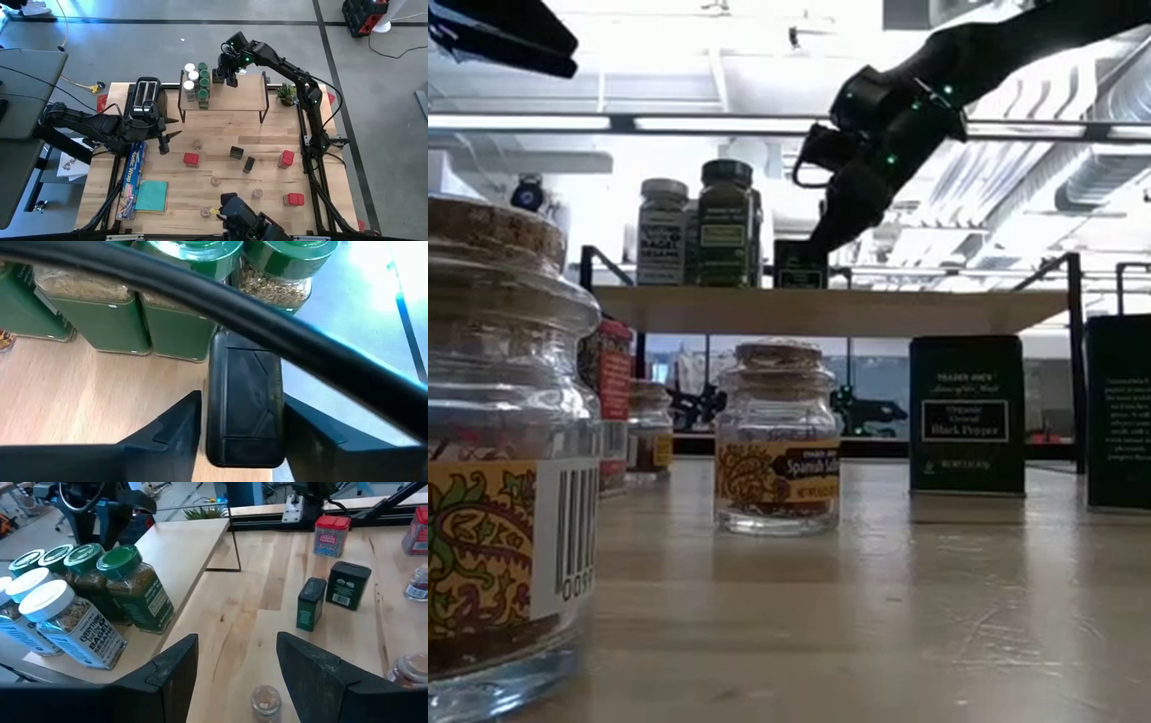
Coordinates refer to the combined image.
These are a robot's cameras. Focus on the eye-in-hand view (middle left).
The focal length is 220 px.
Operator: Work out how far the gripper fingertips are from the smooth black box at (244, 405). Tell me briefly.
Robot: The smooth black box at (244, 405) is 2.6 cm away.
